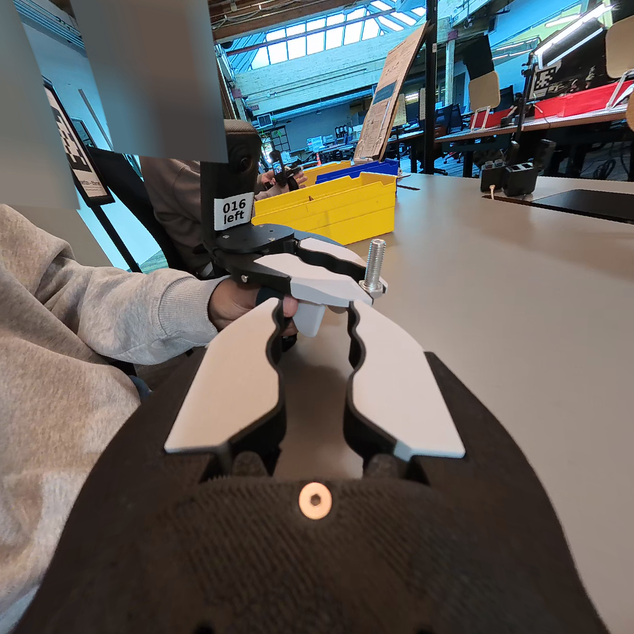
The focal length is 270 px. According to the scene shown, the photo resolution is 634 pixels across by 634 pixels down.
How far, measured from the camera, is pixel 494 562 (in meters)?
0.043

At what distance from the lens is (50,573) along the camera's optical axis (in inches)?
1.74

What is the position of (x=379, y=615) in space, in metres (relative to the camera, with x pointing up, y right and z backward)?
(-0.043, 0.009, -0.038)

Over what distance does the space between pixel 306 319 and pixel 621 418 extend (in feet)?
0.690

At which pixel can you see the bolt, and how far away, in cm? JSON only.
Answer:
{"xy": [374, 260], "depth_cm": 16.8}

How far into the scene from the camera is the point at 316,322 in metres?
0.202

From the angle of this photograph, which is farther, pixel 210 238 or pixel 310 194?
pixel 310 194

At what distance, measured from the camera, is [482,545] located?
0.045m

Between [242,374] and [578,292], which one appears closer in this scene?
[242,374]

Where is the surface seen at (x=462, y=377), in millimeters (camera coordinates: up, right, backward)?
(-50, 119, -217)

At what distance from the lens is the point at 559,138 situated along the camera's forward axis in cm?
162.9

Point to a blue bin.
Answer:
(357, 171)

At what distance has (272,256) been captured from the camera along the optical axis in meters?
0.210

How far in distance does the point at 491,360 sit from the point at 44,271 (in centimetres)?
44.8

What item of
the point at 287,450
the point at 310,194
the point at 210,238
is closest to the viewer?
the point at 287,450

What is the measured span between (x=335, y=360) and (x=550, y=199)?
0.554 metres

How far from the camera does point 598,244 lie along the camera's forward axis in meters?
0.337

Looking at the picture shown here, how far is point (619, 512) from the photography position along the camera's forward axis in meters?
0.130

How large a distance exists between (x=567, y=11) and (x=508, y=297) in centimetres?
775.1
